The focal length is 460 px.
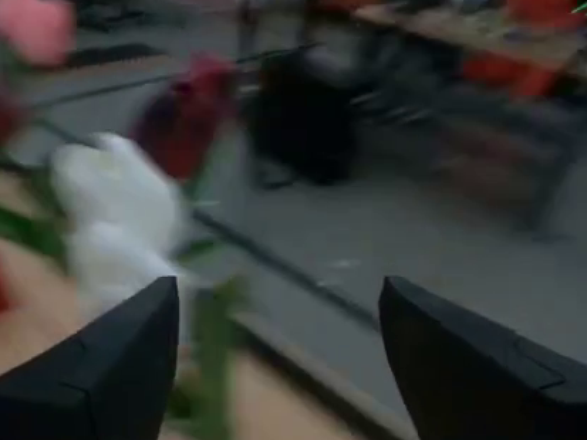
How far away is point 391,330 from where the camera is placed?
0.334 feet

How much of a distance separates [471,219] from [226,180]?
4.327 ft

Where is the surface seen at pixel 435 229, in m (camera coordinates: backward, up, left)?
(-2.436, -0.046, -0.708)

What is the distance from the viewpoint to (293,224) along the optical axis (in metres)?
2.222

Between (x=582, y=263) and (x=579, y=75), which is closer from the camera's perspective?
(x=579, y=75)

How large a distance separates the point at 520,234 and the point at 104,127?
234.6 centimetres

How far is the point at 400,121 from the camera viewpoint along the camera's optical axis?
2999 millimetres

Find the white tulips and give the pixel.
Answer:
(115, 206)

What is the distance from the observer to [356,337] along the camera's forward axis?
1.729 metres

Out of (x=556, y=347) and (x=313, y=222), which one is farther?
(x=313, y=222)

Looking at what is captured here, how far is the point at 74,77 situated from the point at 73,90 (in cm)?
21.7

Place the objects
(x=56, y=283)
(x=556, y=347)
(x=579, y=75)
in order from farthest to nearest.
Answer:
(x=579, y=75) → (x=556, y=347) → (x=56, y=283)

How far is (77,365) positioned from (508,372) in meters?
0.060

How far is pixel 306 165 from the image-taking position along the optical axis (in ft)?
8.322

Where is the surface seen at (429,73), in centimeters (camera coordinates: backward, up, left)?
(-276.7, 85.2, -77.8)

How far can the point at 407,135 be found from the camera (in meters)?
3.084

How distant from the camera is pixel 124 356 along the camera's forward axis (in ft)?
0.217

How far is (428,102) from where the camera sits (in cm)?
263.7
